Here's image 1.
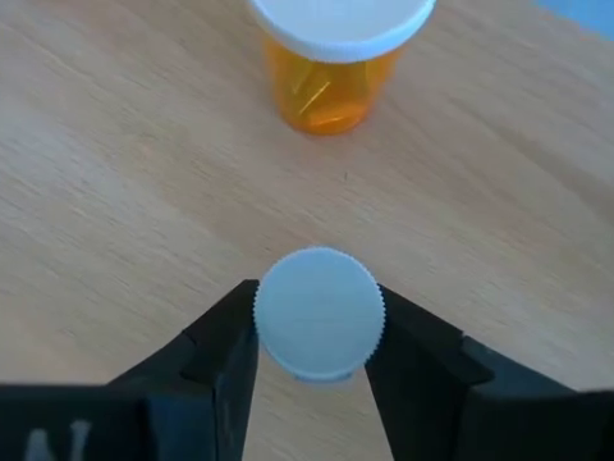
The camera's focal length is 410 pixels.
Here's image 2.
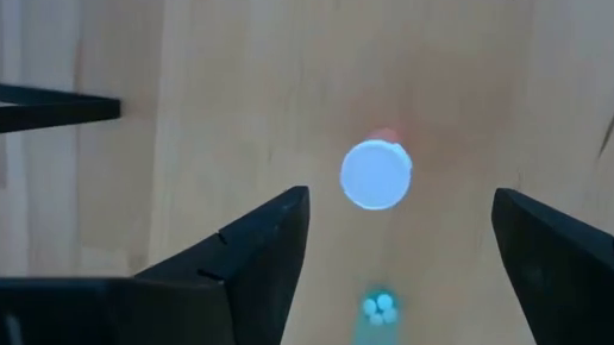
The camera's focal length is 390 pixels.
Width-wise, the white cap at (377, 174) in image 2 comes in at 2.8 cm.
